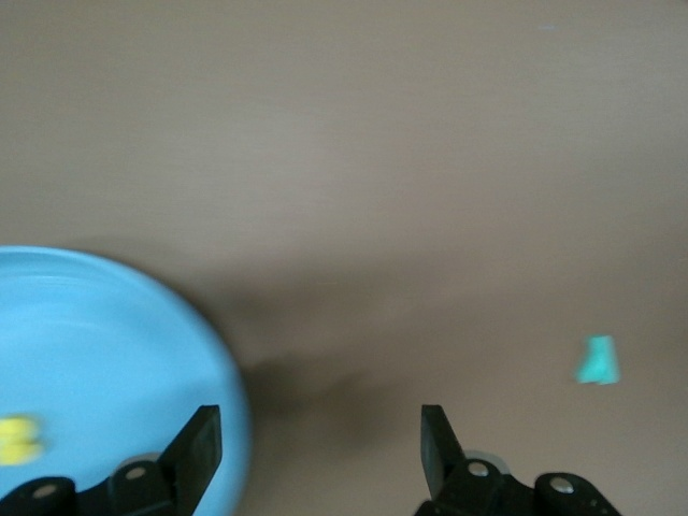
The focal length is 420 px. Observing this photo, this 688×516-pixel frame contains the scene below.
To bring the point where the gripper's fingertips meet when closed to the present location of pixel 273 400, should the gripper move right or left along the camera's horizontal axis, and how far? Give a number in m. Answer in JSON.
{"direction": "left", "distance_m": 0.033}

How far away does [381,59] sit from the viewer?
0.801 feet

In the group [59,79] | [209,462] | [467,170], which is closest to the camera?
[209,462]

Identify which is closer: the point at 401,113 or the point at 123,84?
the point at 123,84

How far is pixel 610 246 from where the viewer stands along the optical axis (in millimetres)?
285

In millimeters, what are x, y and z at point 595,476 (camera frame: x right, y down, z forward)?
(179, 155, 298)

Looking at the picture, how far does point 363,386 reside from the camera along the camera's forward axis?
0.846ft

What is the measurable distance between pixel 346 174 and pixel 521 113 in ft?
0.40

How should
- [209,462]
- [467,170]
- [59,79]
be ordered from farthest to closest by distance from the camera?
[467,170] → [59,79] → [209,462]

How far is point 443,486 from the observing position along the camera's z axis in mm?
102

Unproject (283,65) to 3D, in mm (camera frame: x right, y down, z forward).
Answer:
(-36, -111, 234)

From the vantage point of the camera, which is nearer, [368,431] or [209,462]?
[209,462]

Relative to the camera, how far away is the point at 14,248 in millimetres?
197

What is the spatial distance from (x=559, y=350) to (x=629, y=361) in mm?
59

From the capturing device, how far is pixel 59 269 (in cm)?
20.5

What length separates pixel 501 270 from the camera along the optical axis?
0.27m

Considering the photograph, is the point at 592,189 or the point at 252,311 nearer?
the point at 252,311

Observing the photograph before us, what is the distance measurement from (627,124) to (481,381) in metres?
0.20

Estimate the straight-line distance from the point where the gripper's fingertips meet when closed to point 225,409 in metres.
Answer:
0.09

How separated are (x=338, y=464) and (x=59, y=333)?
175mm

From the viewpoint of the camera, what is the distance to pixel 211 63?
226 millimetres

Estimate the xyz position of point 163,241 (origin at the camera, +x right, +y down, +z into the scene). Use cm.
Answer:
(-10.1, -1.2, 22.8)

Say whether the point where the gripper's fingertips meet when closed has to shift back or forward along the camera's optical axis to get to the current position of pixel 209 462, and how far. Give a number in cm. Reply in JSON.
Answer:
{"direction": "back", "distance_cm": 2.3}

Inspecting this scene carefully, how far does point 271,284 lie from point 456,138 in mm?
144

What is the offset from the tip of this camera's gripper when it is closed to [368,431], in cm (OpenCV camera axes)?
(2.3, 4.4, 9.6)

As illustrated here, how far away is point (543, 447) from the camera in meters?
0.29
